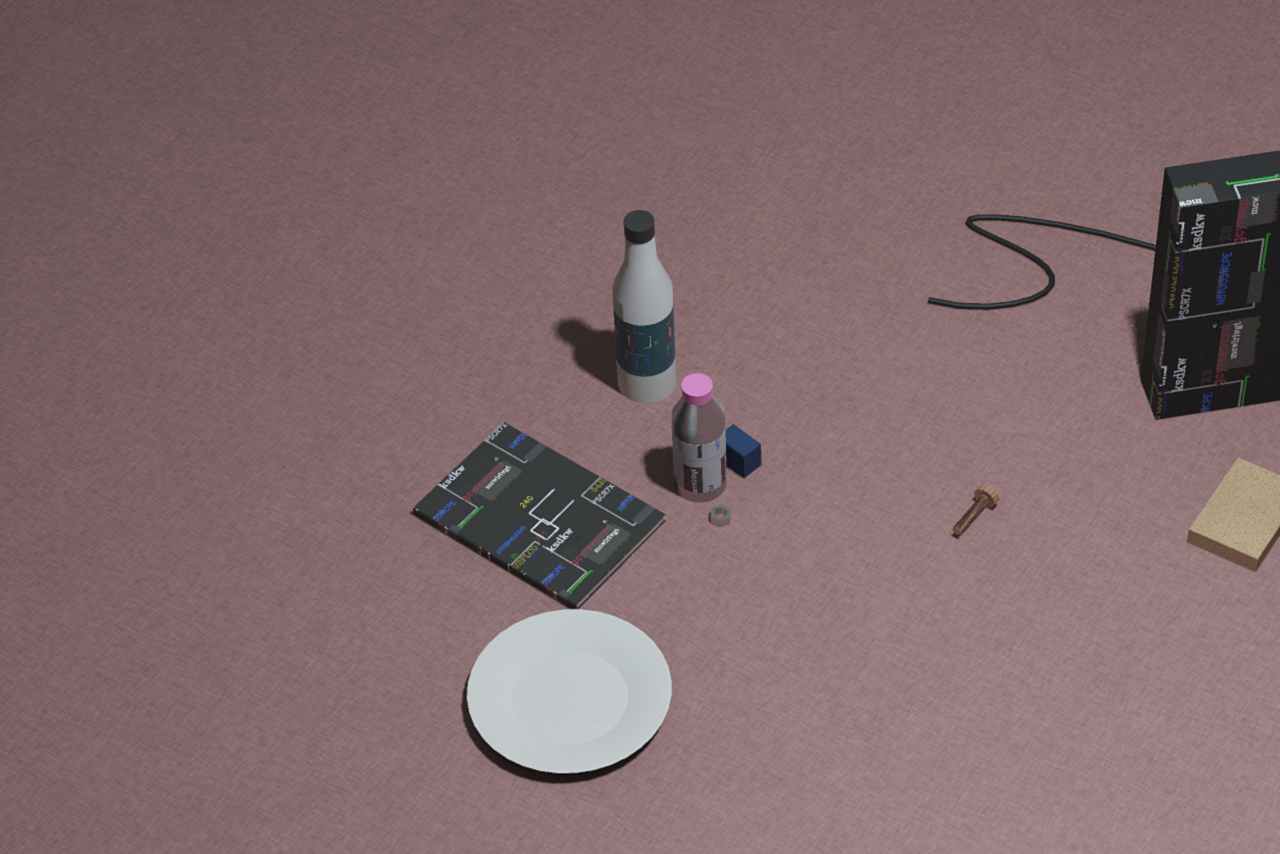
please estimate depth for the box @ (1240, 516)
3.19 m.
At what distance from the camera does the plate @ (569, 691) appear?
3.10 m.
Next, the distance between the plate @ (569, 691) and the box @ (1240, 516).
0.68 m.
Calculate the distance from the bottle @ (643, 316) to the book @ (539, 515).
0.22 m.
